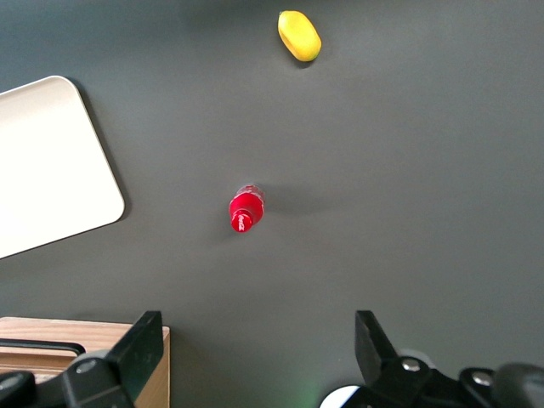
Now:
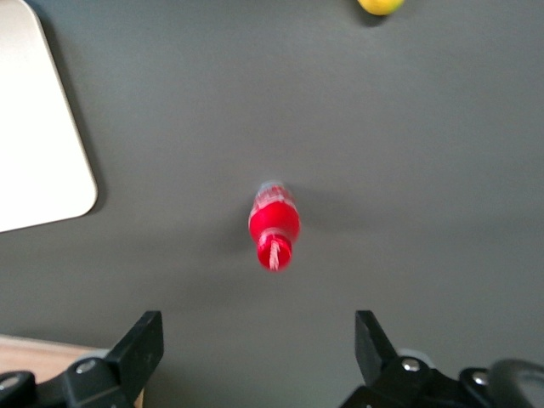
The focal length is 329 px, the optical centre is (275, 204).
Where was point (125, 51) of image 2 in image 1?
[136, 104]
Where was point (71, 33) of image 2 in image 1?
[99, 96]
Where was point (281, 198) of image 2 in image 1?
[250, 191]
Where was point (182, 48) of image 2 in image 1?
[174, 97]
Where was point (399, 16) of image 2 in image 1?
[321, 59]
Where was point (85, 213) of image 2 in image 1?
[117, 220]
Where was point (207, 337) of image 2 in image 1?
[213, 304]
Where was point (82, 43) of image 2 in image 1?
[107, 102]
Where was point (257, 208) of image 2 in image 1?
[233, 199]
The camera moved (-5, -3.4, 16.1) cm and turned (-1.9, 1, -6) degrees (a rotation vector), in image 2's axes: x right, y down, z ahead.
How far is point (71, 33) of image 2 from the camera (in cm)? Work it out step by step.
Match in image 1: (99, 96)
Lens distortion: small
Without the rotation = (99, 96) rotated by (1.9, -1, 6) degrees = (102, 64)
Parallax in x = 102 − 71 = 31 px
Pixels from centre = 102 − 275 = -173 px
Depth = (focal length × move right − pixels from centre × move ahead) / parallax = (329 × (-5) − (-173) × 16.1) / 31 = (-1645 − (-2785.3)) / 31 = 1140.3 / 31 = 36.8 cm
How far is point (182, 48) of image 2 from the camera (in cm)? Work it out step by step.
Match in image 1: (174, 97)
Lens distortion: small
Without the rotation = (174, 97) rotated by (1.9, -1, 6) degrees = (179, 74)
Parallax in y = 74 − 48 = 26 px
Pixels from centre = 74 − 204 = -130 px
Depth = (focal length × move down − pixels from centre × move ahead) / parallax = (329 × (-3.4) − (-130) × 16.1) / 26 = (-1118.6 − (-2093)) / 26 = 974.4 / 26 = 37.5 cm
